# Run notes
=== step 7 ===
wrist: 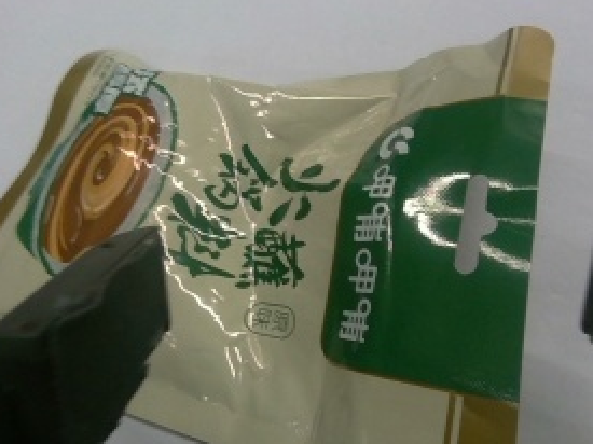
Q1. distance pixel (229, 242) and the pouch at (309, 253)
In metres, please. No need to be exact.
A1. 0.03

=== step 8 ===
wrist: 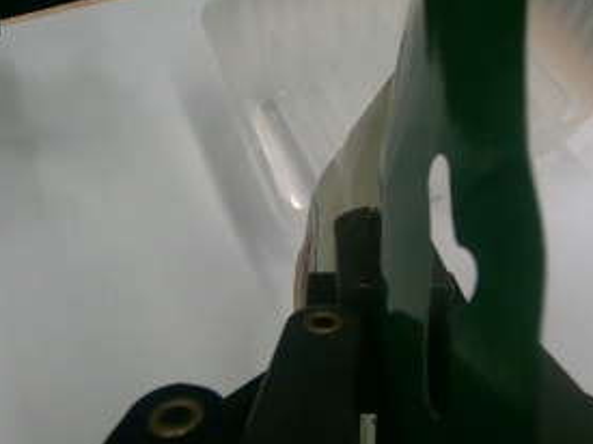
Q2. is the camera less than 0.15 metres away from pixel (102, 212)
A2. Nope.

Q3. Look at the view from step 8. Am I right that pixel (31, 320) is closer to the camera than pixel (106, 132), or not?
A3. Yep.

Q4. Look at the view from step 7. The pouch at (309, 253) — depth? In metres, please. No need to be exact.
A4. 0.13

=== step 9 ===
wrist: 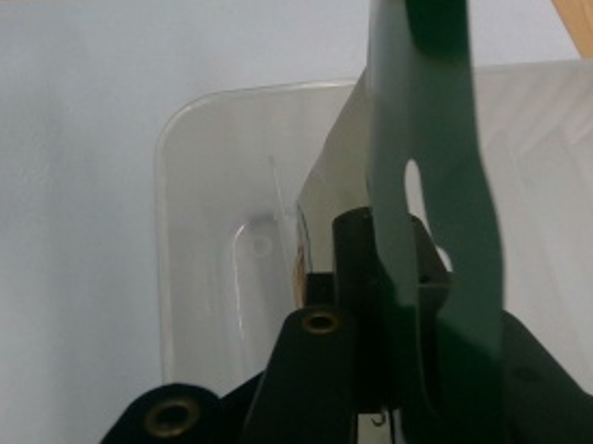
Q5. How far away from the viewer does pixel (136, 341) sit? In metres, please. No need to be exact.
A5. 0.23

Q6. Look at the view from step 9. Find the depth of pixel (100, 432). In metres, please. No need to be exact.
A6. 0.21

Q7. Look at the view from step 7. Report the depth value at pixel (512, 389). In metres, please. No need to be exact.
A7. 0.09

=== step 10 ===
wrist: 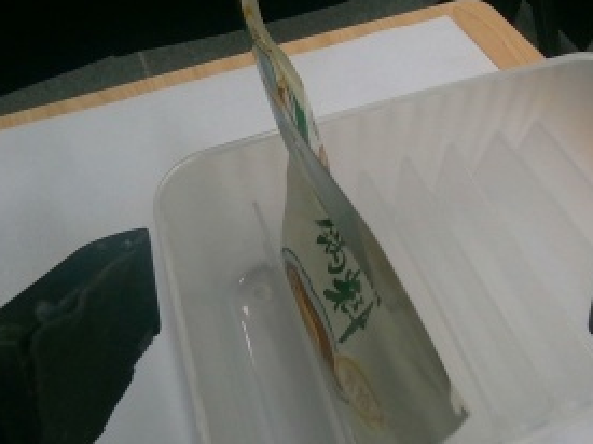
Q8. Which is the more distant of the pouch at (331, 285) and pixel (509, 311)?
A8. pixel (509, 311)

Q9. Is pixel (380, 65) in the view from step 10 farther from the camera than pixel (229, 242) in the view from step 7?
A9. Yep.

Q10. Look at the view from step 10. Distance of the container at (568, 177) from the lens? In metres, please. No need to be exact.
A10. 0.23

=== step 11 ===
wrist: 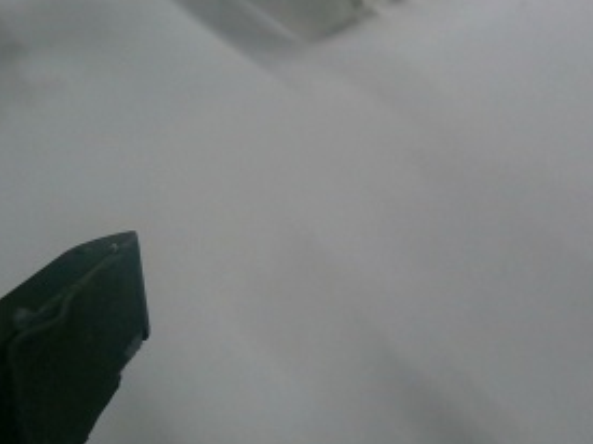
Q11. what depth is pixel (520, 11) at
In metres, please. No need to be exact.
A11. 0.27

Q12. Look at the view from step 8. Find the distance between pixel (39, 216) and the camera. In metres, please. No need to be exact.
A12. 0.32

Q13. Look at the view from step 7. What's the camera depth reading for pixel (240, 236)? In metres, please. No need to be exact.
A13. 0.15

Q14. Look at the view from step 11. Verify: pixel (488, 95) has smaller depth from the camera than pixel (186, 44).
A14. Yep.

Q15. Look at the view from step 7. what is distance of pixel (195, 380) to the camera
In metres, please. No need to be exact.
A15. 0.14

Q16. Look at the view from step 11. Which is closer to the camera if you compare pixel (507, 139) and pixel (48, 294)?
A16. pixel (48, 294)

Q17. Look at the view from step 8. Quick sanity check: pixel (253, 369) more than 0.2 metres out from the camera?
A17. Yep.

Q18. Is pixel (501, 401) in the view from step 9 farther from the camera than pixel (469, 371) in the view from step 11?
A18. Nope.

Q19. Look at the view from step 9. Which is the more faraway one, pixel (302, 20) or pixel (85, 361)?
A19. pixel (302, 20)

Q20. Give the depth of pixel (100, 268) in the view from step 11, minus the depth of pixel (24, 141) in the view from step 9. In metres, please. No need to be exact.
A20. -0.19

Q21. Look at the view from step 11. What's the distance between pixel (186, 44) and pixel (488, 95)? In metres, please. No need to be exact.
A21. 0.19

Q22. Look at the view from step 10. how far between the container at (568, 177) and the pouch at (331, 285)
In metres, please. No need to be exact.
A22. 0.14

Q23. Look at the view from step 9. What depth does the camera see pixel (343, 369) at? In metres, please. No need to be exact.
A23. 0.07

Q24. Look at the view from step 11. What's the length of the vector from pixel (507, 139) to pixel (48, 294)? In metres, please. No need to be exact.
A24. 0.21

